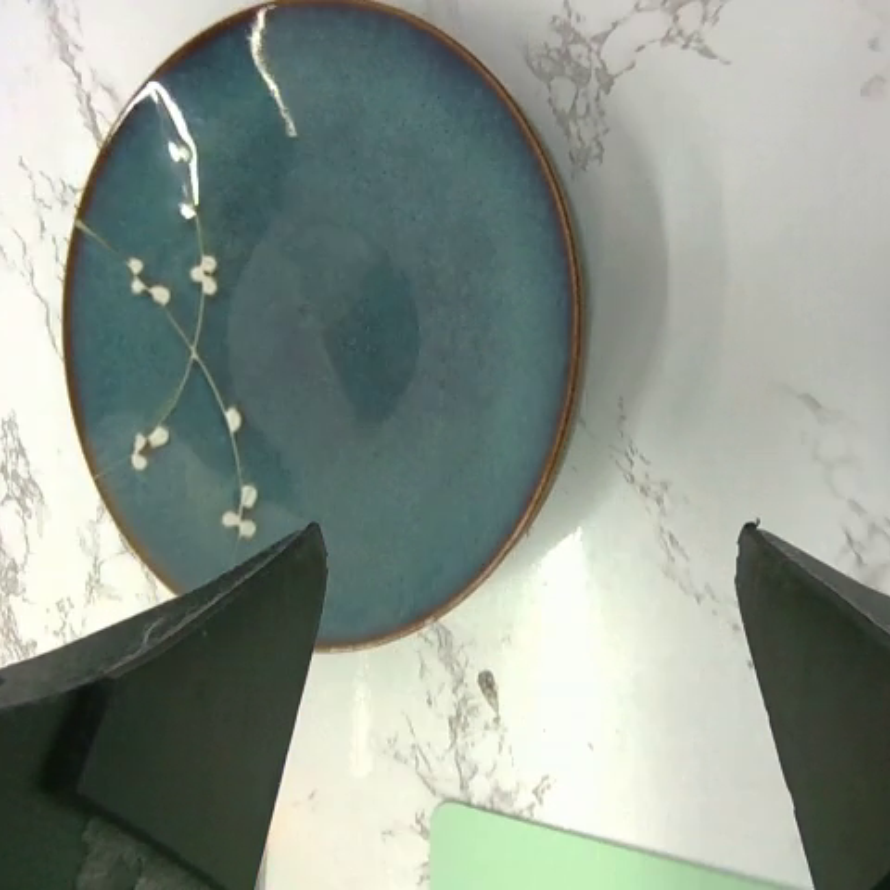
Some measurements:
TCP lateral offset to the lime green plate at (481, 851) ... left 2.0cm
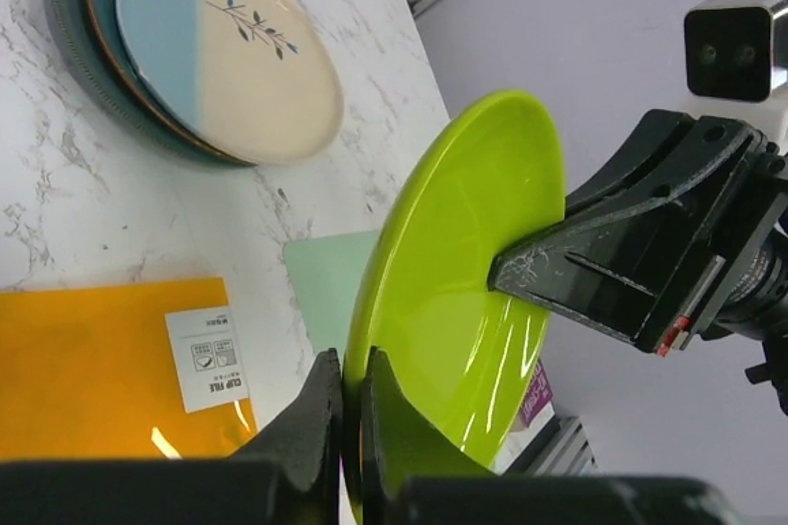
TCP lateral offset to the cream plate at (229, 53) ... left 10.7cm
